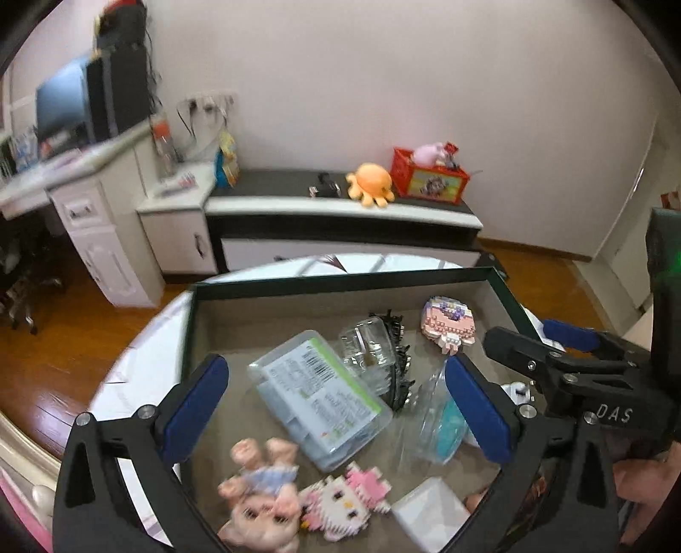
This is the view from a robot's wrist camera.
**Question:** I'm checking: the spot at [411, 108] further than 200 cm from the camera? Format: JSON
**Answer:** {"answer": false}

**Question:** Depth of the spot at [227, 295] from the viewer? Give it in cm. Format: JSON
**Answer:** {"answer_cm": 18.5}

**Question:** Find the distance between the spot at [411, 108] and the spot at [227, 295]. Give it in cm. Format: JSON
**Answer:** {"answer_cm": 120.4}

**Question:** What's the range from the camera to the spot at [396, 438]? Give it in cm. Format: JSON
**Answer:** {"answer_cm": 16.5}

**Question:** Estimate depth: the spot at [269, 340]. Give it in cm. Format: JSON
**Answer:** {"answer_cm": 20.8}

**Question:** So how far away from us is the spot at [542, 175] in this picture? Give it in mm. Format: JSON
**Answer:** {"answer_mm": 1216}

